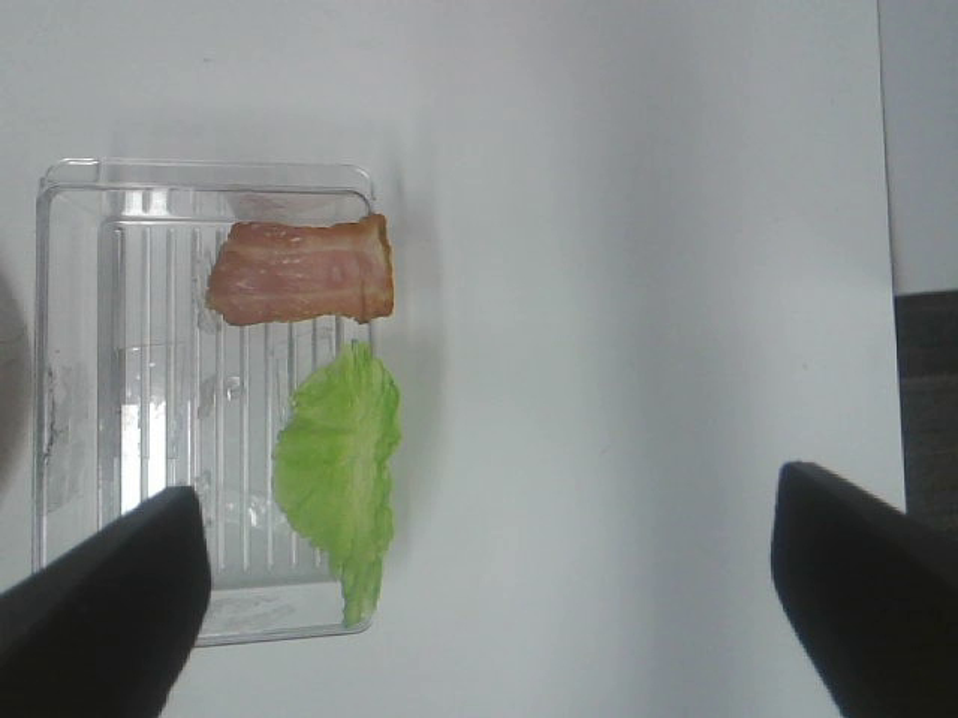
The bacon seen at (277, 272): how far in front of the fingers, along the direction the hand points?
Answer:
23.8 cm
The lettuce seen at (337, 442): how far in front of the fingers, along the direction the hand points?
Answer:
19.9 cm
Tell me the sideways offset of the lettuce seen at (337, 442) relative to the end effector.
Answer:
Left by 6.0 cm
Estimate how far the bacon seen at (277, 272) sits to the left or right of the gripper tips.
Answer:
Left by 8.9 cm
